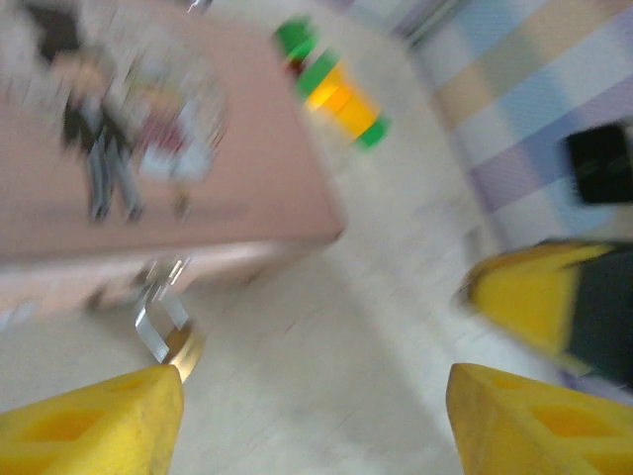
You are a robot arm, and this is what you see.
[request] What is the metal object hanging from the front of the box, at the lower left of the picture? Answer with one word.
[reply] Padlock
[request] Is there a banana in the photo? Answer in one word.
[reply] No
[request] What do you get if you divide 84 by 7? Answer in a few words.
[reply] It makes 12.
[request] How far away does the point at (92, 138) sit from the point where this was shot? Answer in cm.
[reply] ~17.4 centimetres.
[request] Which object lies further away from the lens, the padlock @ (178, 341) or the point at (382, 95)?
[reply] The point at (382, 95).
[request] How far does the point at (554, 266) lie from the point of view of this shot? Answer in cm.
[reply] ~16.0 centimetres.
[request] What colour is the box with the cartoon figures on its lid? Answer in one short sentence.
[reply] The box is pink.
